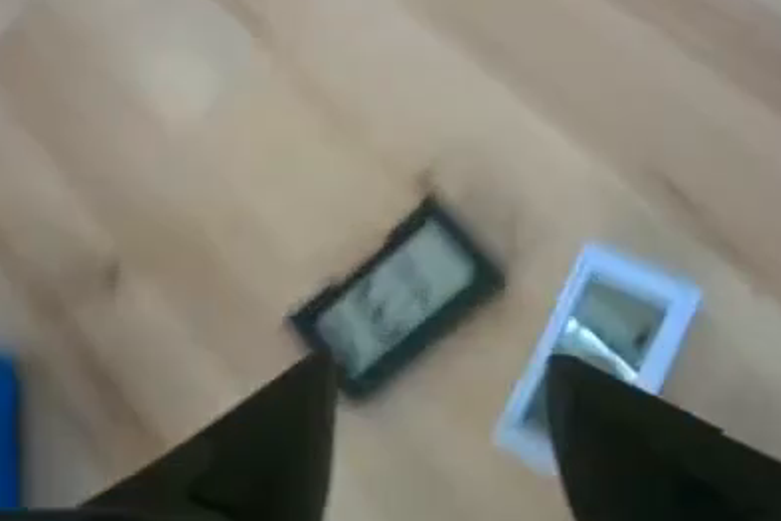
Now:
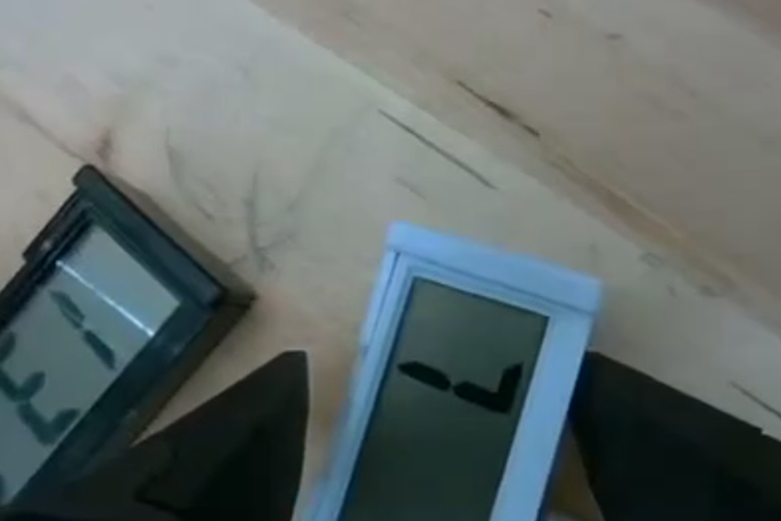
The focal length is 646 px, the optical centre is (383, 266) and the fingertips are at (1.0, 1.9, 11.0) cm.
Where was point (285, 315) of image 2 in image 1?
[522, 289]
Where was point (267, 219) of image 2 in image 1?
[521, 232]
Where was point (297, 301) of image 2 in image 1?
[530, 282]
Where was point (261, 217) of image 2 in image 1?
[518, 230]
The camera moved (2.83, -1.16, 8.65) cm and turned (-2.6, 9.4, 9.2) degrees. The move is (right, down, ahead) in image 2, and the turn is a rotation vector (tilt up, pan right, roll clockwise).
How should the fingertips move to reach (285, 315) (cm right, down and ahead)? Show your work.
Match in image 1: (522, 289)
Lens distortion: small
Corrected for the turn = (522, 289) rotated by (2.6, -9.4, -9.2) degrees = (414, 246)
Disparity in x = 414 - 285 = 129 px
Pixels from centre = 414 - 383 = 31 px
Depth = (focal length * move right - pixels from centre * move ahead) / disparity = (646 * 2.83 - 31 * 8.65) / 129 = (1828.18 - 268.15) / 129 = 1560.03 / 129 = 12.1 cm
Right of the camera = (x - centre x) * depth / focal length = (285 - 383) * 12.1 / 646 = -1.8 cm
Down from the camera = (y - centre y) * depth / focal length = (315 - 266) * 12.1 / 646 = 0.9 cm
From the fingertips = (right, down, depth) - fingertips = (-1.8, 0.9, 12.1) - (1.0, 1.9, 11.0) = (-2.8, -1.0, 1.1) cm
Between the fingers? maybe
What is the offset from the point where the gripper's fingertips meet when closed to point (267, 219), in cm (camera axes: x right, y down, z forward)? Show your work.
Match in image 1: (521, 232)
Lens distortion: small
Corrected for the turn = (521, 232) rotated by (2.6, -9.4, -9.2) degrees = (404, 191)
Disparity in x = 404 - 267 = 137 px
Pixels from centre = 404 - 383 = 21 px
Depth = (focal length * move right - pixels from centre * move ahead) / disparity = (646 * 2.83 - 21 * 8.65) / 137 = (1828.18 - 181.65) / 137 = 1646.53 / 137 = 12.0 cm
Right of the camera = (x - centre x) * depth / focal length = (267 - 383) * 12.0 / 646 = -2.2 cm
Down from the camera = (y - centre y) * depth / focal length = (219 - 266) * 12.0 / 646 = -0.9 cm
From the fingertips = (right, down, depth) - fingertips = (-2.2, -0.9, 12.0) - (1.0, 1.9, 11.0) = (-3.2, -2.8, 1.0) cm
Between the fingers? no
